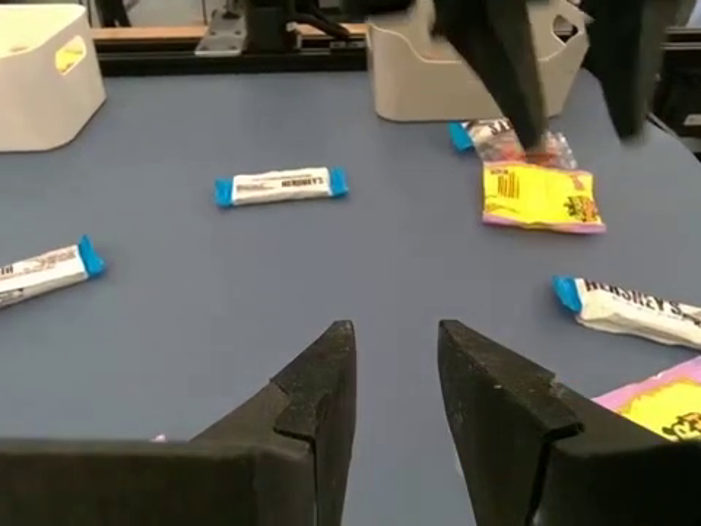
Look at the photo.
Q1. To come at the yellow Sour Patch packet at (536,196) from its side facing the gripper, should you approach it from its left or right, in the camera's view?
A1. left

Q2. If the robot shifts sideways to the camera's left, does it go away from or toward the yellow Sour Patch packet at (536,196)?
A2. away from

